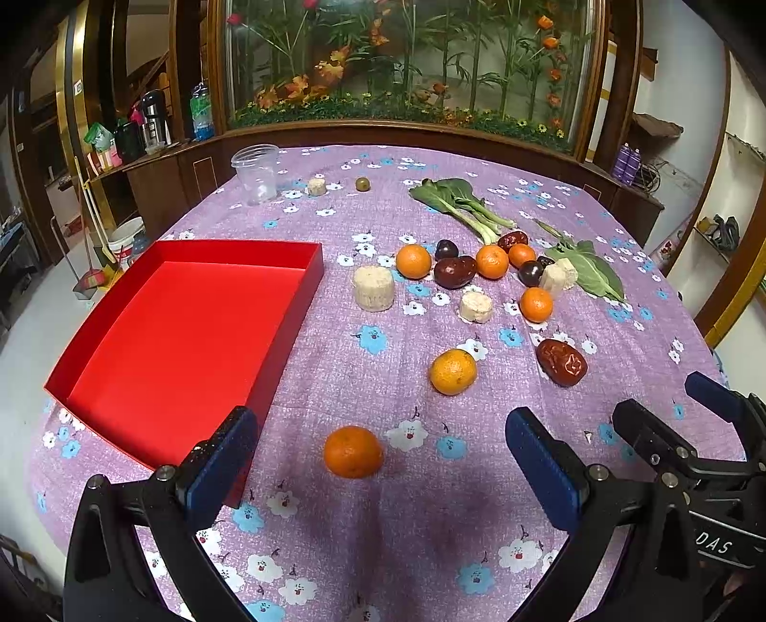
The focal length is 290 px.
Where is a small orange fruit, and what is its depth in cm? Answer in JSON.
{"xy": [413, 260], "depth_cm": 27.8}
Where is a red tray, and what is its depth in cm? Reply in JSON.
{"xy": [192, 338], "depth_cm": 22.5}
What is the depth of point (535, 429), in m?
0.09
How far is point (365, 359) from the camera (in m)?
0.22
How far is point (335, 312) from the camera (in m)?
0.26
